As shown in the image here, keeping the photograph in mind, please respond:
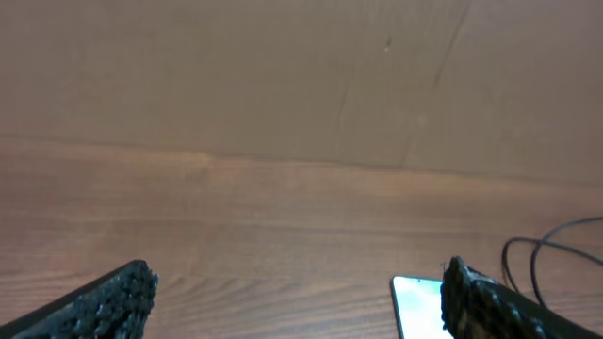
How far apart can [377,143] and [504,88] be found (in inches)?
9.05

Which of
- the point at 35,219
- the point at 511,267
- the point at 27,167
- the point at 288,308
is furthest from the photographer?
the point at 27,167

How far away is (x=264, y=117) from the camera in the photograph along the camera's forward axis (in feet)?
1.754

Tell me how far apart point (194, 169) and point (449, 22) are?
46.7cm

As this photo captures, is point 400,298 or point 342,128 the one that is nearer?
point 400,298

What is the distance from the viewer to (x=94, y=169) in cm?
50.2

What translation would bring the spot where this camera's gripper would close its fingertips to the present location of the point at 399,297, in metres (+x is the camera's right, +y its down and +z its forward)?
(0.123, 0.127, 0.291)

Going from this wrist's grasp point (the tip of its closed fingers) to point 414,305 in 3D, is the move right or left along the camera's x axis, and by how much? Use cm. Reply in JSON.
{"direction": "right", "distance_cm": 14.0}

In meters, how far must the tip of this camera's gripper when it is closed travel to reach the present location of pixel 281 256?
0.336

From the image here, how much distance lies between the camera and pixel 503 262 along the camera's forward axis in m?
0.460

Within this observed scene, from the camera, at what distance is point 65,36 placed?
0.441m

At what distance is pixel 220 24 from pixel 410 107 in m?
0.336

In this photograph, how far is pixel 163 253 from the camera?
400mm

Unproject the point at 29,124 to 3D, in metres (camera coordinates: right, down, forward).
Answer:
(-0.478, -0.080, 0.531)

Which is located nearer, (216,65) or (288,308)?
(288,308)

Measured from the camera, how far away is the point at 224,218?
45.7cm

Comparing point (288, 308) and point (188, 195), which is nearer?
point (288, 308)

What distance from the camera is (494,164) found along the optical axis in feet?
2.031

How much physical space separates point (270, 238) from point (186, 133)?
0.257 m

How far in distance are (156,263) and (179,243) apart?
0.123 feet

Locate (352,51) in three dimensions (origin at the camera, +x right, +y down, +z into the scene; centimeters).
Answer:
(7.7, -18.2, 46.8)

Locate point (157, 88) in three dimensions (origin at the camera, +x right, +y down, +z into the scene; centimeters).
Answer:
(-23.5, -13.2, 49.6)

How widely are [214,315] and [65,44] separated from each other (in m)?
0.443

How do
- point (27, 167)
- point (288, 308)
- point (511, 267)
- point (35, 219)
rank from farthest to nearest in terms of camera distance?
point (27, 167) > point (511, 267) > point (35, 219) > point (288, 308)

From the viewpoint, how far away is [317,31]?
44.8 centimetres

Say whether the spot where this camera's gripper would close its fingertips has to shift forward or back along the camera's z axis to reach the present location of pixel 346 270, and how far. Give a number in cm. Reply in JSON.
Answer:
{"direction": "forward", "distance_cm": 32.0}

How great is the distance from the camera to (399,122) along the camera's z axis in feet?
1.808
